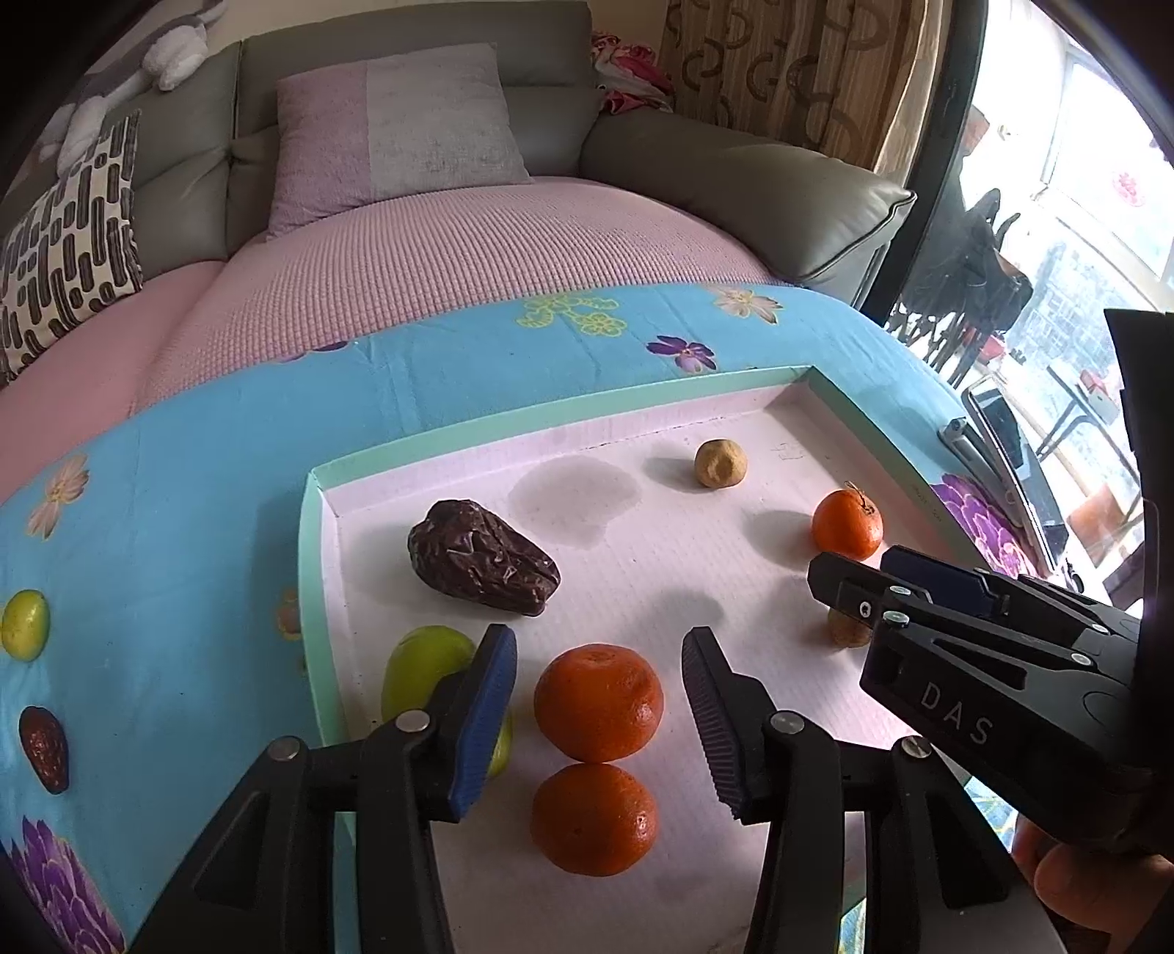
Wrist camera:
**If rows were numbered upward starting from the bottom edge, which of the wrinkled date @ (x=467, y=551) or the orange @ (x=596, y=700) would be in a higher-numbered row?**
the wrinkled date

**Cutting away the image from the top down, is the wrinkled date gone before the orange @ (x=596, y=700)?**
yes

